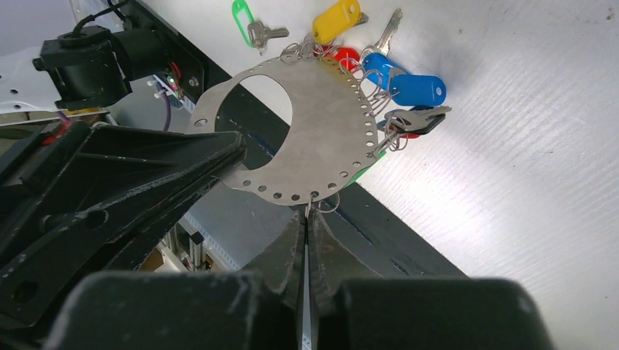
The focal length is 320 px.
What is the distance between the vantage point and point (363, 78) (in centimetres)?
26.1

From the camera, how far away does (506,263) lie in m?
0.269

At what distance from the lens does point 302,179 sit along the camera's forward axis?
0.163 m

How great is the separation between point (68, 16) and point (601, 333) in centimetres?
93.0

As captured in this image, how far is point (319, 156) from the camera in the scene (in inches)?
6.79

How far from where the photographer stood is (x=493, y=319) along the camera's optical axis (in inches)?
1.18

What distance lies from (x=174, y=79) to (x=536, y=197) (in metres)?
0.466

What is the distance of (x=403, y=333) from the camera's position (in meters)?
0.029

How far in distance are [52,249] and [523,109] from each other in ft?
0.873

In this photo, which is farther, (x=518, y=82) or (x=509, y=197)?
(x=509, y=197)

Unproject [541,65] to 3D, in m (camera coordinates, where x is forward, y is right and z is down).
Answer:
(0.187, 0.139, -0.068)

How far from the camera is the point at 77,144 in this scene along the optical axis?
162 millimetres

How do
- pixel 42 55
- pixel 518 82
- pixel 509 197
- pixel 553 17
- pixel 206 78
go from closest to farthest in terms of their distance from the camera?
1. pixel 553 17
2. pixel 518 82
3. pixel 509 197
4. pixel 42 55
5. pixel 206 78

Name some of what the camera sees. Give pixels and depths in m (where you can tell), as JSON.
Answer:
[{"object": "green tag", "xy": [239, 14]}, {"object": "blue tag", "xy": [417, 89], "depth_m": 0.226}, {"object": "keyring", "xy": [328, 125]}, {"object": "red tag", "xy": [343, 57]}, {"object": "table", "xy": [525, 145], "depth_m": 0.214}, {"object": "yellow tag", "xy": [336, 18], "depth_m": 0.249}]

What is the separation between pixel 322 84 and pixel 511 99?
12.5 centimetres

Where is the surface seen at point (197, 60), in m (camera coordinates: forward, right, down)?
(0.408, -0.146, -0.152)

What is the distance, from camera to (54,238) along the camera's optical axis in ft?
0.414

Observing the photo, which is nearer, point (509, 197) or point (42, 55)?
point (509, 197)
